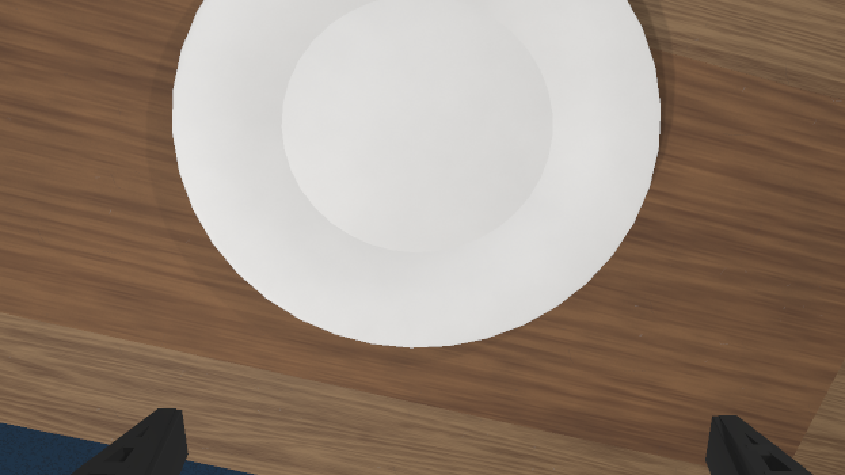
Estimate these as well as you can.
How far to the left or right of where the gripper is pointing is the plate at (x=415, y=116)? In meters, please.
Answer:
About 0.017 meters to the left.
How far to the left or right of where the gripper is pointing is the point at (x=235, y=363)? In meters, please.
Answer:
About 0.123 meters to the left.
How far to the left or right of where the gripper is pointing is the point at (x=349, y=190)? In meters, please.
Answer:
About 0.052 meters to the left.
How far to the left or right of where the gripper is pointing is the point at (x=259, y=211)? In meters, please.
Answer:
About 0.098 meters to the left.
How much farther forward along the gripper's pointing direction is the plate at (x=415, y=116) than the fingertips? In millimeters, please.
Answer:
Roughly 270 millimeters ahead of the tips.
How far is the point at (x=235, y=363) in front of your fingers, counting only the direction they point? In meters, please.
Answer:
0.269 meters from the fingertips.
